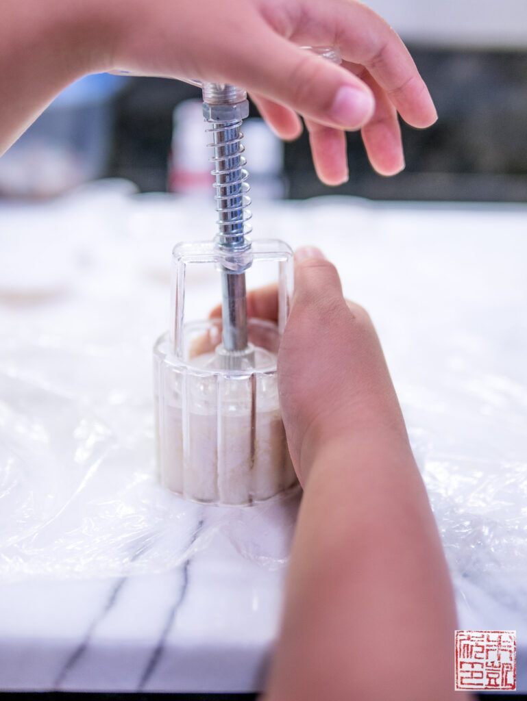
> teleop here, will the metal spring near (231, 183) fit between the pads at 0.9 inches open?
Yep.
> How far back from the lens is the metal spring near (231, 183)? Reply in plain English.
In this image, the depth of the metal spring near (231, 183) is roughly 12.3 inches.
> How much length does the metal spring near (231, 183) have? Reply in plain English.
Physically, the metal spring near (231, 183) is about 1.7 inches in length.
